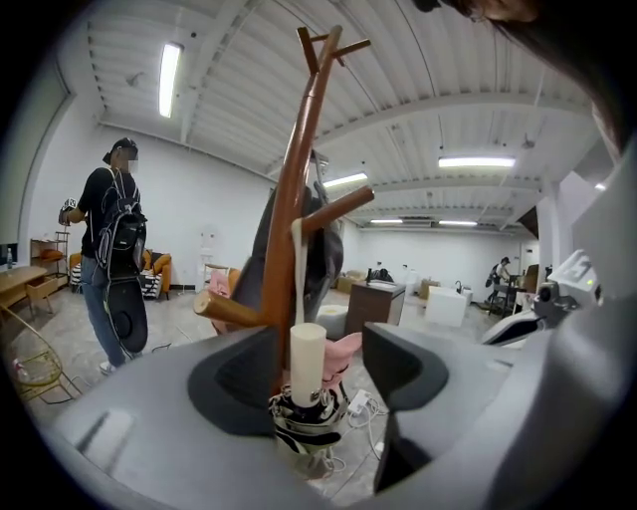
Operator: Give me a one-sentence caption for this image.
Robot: Fisheye gripper view of a brown wooden stand with pegs in a bright white room, with people in the background.
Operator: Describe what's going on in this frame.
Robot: A fisheye view over a grey gripper looks out at a large white-walled room with a ribbed ceiling and strip lights. A brown branching wooden stand rises in the middle, with a pale cylinder, a black-and-white item and something pink near its lower part. A person in a black top and jeans with a backpack stands on the left, and someone else is in the background on the right.
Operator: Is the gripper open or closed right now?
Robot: Open
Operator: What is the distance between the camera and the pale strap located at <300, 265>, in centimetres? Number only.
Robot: 15
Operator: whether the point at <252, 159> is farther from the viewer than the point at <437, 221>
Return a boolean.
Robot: False
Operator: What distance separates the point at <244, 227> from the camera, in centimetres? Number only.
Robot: 297
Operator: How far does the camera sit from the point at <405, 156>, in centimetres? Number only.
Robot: 215
